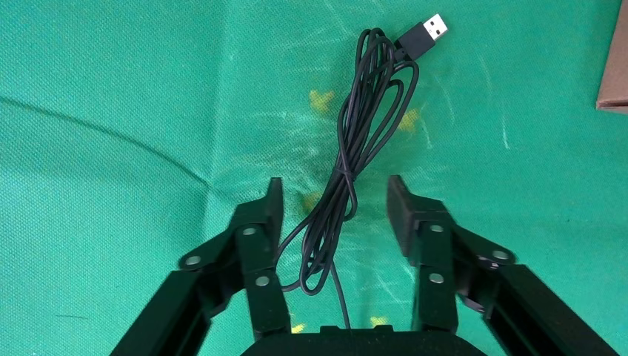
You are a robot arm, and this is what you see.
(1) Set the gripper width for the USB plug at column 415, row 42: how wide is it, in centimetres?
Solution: I'd say 1.4 cm.
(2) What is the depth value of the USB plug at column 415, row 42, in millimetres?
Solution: Looks like 176 mm.
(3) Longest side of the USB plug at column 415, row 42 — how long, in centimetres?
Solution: About 3.4 cm, I think.
